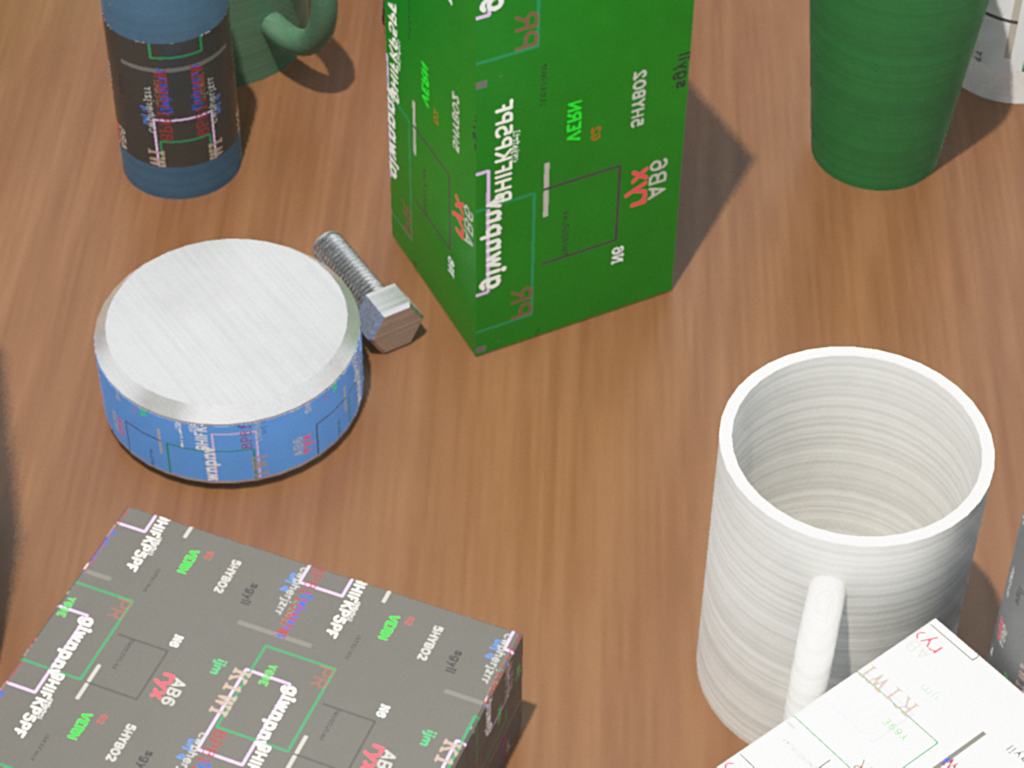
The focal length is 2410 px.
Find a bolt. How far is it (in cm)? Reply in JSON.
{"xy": [371, 297], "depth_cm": 80.3}
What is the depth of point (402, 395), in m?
0.797
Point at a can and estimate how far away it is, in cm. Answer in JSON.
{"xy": [230, 360], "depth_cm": 75.8}
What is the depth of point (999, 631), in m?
0.627
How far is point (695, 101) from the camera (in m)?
0.908
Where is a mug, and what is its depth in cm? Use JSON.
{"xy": [841, 477], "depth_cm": 71.0}
